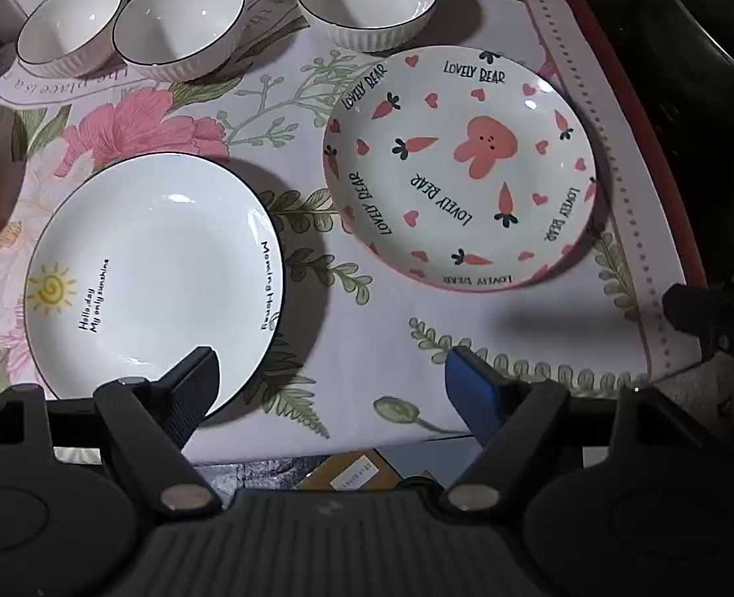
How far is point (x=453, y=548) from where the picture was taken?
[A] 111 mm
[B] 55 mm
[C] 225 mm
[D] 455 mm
B
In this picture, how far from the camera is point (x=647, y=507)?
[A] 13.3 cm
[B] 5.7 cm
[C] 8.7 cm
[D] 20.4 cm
B
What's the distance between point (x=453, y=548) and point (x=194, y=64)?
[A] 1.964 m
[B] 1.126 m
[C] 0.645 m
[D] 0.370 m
D
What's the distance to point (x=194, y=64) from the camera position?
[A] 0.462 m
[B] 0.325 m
B
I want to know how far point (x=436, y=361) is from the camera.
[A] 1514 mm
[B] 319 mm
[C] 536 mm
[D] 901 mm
B
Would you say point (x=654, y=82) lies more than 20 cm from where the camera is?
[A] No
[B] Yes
B
